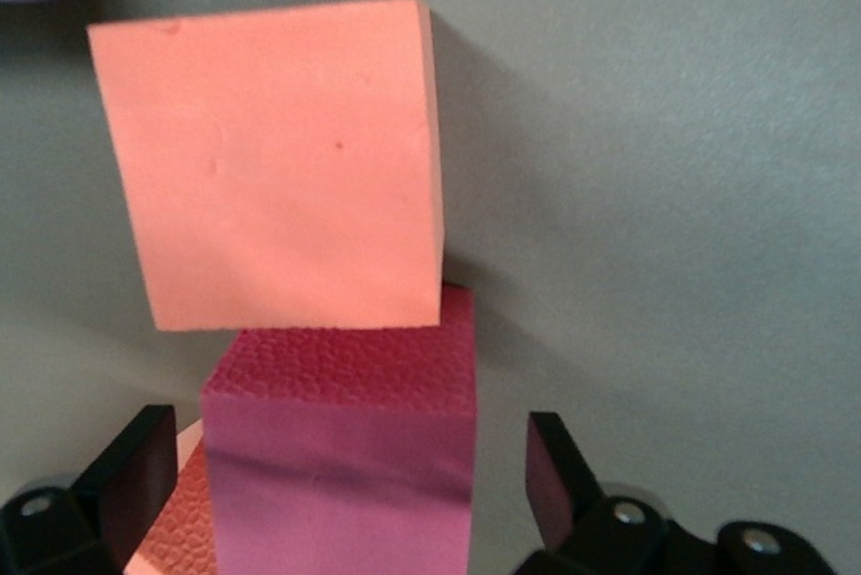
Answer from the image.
In the end effector's own frame, reaching the orange block near (x=278, y=139) takes a move of 1cm left, 8cm up and 5cm back.
The gap between the jaw tips and the pink block near (x=339, y=432) is about 5cm.
